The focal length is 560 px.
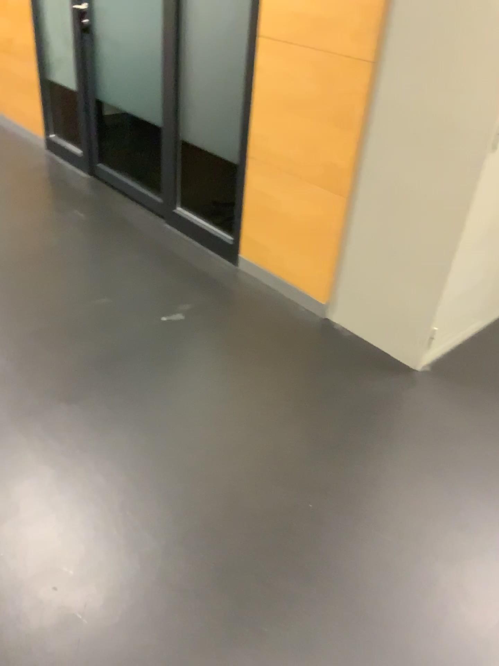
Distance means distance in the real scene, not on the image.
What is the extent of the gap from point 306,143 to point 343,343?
86 cm

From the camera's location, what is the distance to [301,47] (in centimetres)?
220

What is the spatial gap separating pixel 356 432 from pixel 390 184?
0.94 meters

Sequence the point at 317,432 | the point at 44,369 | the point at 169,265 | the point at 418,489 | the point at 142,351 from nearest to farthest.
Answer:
the point at 418,489 → the point at 317,432 → the point at 44,369 → the point at 142,351 → the point at 169,265

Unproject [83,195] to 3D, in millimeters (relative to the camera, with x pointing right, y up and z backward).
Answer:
(-1045, 825, -3514)

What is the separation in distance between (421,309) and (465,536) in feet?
2.89

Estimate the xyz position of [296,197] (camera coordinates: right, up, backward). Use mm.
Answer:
(214, 573, -2490)

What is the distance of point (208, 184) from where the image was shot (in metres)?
3.67

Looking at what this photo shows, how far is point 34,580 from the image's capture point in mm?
1410

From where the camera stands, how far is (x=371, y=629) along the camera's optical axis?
138 cm

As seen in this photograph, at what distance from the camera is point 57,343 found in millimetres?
2229

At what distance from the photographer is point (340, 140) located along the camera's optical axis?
7.21ft

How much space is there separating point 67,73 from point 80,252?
1.71 meters

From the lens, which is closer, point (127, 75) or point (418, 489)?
point (418, 489)

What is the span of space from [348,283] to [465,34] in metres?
1.04

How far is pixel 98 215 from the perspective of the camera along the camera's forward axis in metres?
3.27

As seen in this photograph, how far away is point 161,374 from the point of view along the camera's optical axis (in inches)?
83.6

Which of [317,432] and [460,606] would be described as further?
[317,432]

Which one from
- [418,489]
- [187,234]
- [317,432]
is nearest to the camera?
[418,489]

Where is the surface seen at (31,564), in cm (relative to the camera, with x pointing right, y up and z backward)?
(-56, -62, -144)

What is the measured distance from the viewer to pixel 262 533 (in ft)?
5.19

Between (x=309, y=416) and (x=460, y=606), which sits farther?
(x=309, y=416)

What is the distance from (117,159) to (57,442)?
2.71 m
